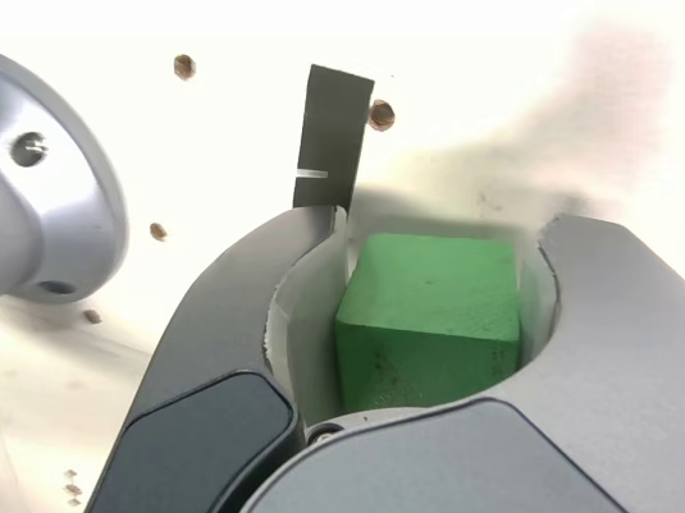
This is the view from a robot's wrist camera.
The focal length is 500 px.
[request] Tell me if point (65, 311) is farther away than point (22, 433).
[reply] no
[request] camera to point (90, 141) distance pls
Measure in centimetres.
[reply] ~17.9 centimeters
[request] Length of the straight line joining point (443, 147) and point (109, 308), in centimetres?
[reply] ~16.7 centimeters
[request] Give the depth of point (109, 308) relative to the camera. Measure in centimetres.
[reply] ~22.8 centimeters
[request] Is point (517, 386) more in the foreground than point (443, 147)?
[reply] yes
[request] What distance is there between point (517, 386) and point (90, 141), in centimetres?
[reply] ~17.1 centimeters
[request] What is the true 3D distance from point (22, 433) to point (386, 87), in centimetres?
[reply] ~31.1 centimeters
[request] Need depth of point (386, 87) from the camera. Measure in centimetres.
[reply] ~14.7 centimeters
